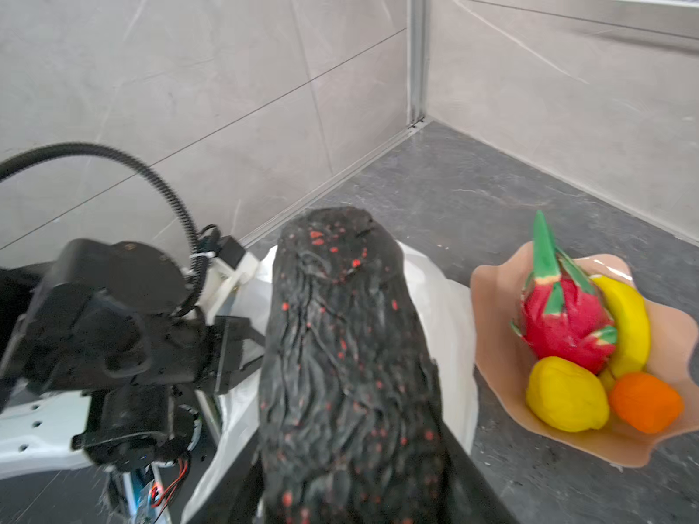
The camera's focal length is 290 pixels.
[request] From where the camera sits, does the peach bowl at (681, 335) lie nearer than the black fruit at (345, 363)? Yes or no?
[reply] no
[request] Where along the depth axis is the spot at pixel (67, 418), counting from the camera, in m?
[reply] Somewhere near 0.291 metres.
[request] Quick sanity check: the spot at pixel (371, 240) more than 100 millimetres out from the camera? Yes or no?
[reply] no
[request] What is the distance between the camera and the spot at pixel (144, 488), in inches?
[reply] 15.3 inches from the camera.
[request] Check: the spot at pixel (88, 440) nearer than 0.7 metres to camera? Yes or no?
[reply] yes
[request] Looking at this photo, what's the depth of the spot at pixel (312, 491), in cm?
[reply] Its depth is about 6.3 centimetres.
